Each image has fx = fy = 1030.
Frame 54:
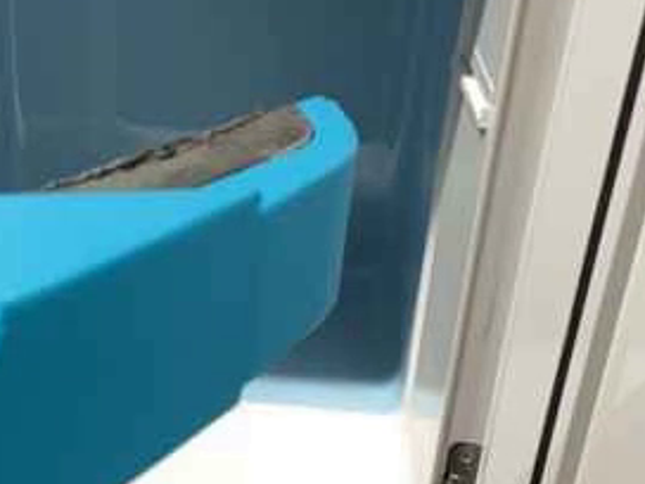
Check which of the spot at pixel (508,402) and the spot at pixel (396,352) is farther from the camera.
spot at pixel (396,352)
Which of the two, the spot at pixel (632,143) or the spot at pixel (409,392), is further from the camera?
spot at pixel (409,392)
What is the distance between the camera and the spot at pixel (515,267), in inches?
12.1
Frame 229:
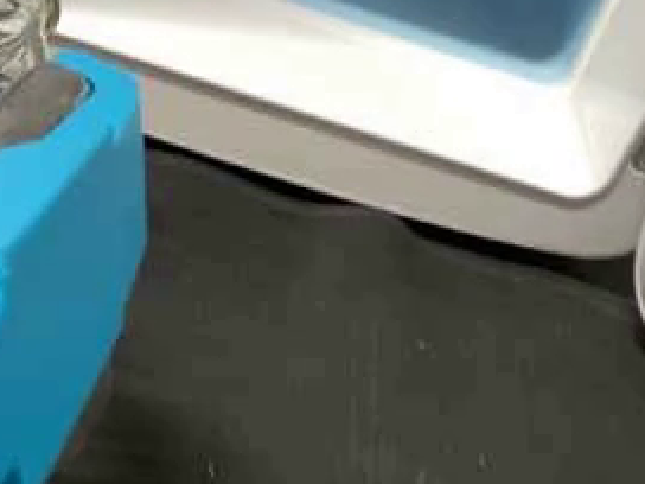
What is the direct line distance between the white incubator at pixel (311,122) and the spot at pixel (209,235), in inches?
2.3
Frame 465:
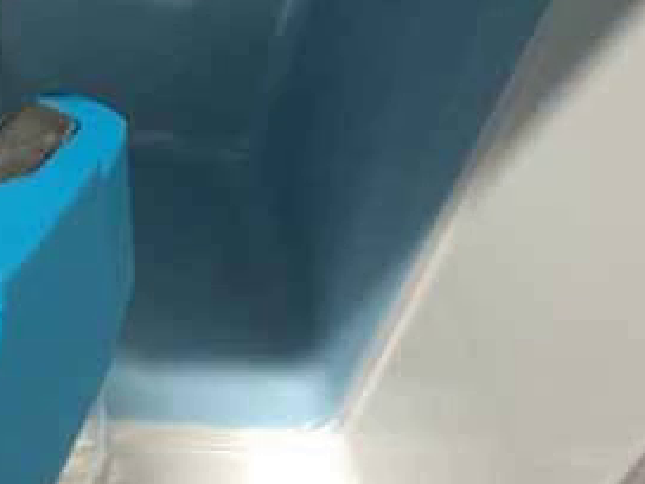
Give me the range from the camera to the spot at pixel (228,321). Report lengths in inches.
11.3
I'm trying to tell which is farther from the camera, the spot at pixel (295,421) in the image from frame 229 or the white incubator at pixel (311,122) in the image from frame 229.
white incubator at pixel (311,122) in the image from frame 229
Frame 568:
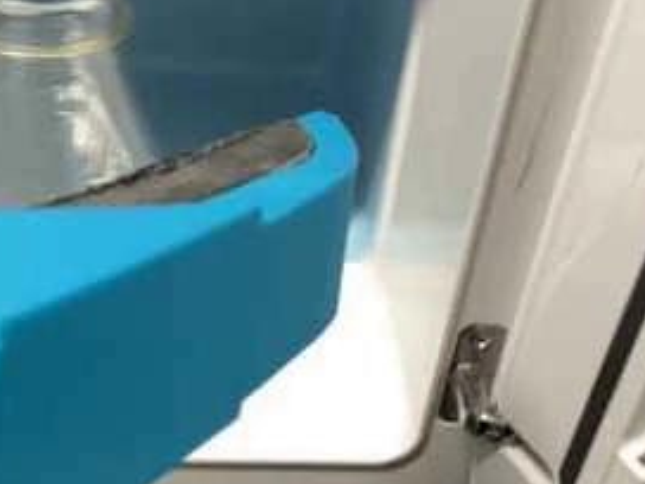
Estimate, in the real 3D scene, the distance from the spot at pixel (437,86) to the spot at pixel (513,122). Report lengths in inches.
2.0
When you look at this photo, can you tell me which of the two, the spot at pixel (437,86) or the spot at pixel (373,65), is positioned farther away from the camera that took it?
spot at pixel (373,65)
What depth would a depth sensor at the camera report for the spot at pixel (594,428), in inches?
8.8
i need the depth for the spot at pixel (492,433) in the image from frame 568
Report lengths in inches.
10.0
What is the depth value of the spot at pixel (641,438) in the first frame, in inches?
10.5
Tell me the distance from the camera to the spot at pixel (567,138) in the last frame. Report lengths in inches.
8.4
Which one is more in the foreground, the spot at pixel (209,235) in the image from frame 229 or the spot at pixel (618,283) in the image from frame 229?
spot at pixel (209,235) in the image from frame 229
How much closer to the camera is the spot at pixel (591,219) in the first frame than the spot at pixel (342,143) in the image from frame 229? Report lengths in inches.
2.1
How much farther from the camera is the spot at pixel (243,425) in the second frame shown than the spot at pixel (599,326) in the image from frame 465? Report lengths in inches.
1.7
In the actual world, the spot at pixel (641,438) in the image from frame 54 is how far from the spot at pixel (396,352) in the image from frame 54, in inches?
7.5
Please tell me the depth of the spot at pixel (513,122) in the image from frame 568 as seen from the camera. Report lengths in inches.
8.6
